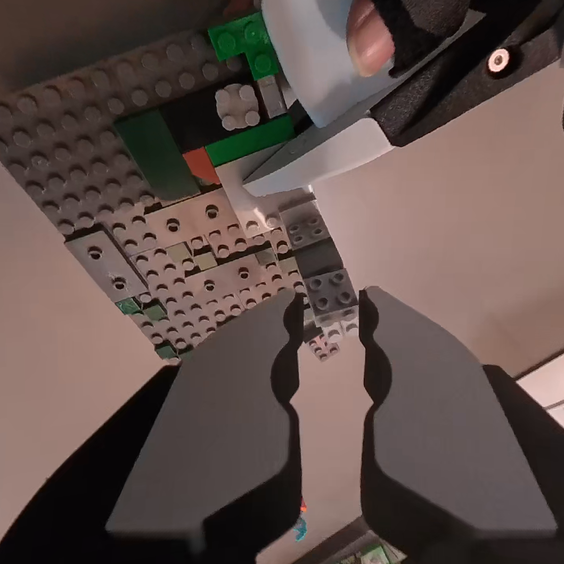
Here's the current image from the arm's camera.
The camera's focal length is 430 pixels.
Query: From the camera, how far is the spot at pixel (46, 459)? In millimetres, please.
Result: 285 mm
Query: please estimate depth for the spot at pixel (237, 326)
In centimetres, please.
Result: 11.0 cm
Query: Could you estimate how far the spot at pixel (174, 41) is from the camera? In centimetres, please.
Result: 14.4 cm
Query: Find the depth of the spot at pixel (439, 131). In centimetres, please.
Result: 22.6 cm
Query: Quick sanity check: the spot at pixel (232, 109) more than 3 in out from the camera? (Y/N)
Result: Y
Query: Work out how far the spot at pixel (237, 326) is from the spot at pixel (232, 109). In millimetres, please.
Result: 82 mm
